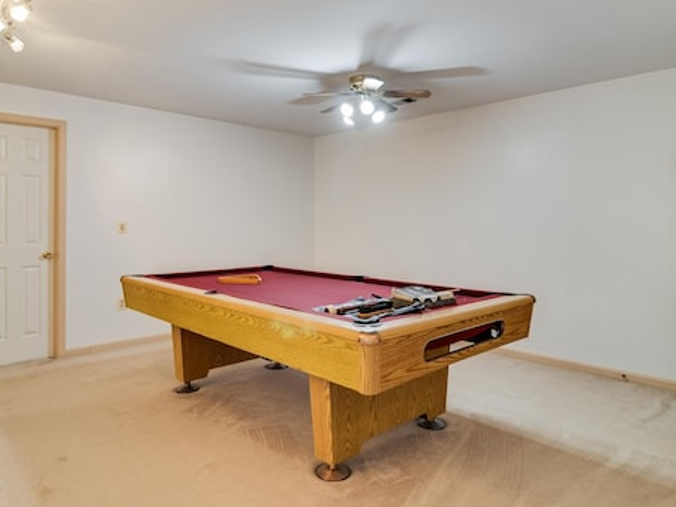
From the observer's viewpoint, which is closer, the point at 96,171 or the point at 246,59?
the point at 246,59

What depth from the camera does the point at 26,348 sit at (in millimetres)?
3641

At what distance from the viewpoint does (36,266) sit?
368cm

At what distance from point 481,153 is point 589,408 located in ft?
7.20

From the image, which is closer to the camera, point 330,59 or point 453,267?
point 330,59

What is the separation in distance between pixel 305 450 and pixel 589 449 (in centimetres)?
142

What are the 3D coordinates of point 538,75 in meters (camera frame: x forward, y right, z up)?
(3.22, 1.42, 1.26)

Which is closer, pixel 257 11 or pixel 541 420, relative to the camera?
pixel 257 11

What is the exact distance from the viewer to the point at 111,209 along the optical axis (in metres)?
3.98

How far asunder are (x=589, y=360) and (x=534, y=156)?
5.40 ft

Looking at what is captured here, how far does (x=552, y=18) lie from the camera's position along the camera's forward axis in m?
2.33

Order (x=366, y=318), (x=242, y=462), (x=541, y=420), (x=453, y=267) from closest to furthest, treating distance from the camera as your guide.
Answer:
(x=366, y=318)
(x=242, y=462)
(x=541, y=420)
(x=453, y=267)

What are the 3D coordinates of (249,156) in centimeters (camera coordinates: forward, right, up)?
(494, -98, 107)

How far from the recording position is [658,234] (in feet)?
10.5

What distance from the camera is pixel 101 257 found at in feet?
12.9

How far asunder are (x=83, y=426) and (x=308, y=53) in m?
2.50

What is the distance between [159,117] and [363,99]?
2217mm

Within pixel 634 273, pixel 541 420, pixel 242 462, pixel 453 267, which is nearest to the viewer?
pixel 242 462

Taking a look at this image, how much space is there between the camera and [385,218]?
483cm

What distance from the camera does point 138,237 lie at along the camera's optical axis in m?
4.15

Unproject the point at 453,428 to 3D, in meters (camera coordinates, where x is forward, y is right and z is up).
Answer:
(2.57, 0.63, -0.95)

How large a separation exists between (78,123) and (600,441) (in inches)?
170

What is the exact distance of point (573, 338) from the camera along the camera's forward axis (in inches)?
144
